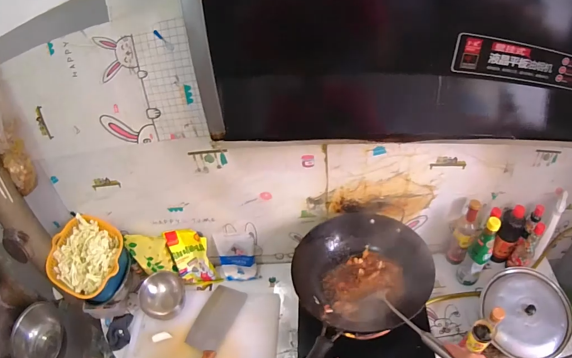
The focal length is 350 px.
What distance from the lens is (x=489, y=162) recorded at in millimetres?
759

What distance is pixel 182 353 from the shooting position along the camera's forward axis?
81.8cm

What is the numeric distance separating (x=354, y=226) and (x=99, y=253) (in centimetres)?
70.0

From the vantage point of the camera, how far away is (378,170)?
799 millimetres

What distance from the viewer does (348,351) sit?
3.604 ft

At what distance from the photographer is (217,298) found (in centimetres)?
93.8

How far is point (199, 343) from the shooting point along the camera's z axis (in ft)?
2.69

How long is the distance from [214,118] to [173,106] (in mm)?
125

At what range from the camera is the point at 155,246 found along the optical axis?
923mm

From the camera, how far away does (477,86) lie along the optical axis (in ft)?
4.67

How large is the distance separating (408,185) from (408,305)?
31.2cm

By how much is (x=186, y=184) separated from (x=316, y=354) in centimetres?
50.9

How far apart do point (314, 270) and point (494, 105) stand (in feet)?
4.03

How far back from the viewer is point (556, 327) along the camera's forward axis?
610mm

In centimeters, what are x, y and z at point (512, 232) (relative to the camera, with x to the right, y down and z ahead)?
(66.7, 14.9, 84.9)

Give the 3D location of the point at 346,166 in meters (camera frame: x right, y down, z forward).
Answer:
(0.140, -0.030, 0.792)

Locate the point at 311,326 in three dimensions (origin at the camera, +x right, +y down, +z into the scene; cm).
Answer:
(5.4, 34.9, 76.5)
